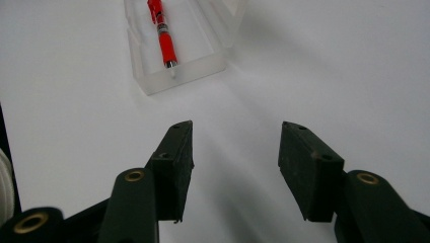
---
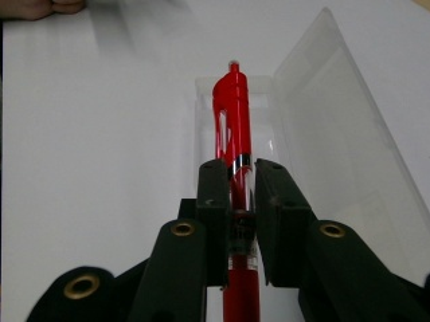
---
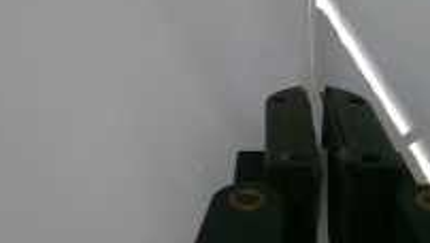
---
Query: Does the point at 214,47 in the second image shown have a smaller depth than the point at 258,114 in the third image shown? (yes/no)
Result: no
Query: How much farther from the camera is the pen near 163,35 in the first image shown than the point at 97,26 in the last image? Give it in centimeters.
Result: 7 centimeters
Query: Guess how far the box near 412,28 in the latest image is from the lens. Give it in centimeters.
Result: 13 centimeters
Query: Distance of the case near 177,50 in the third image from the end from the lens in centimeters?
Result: 20 centimeters
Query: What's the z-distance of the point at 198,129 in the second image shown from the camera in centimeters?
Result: 26 centimeters
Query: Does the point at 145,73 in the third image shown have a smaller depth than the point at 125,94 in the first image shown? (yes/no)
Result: yes
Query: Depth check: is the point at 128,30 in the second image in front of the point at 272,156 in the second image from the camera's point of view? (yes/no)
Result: no
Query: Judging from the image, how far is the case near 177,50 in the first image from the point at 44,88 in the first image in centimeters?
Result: 13 centimeters
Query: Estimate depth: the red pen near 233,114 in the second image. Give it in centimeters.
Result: 10 centimeters
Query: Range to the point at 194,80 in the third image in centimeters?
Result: 13 centimeters
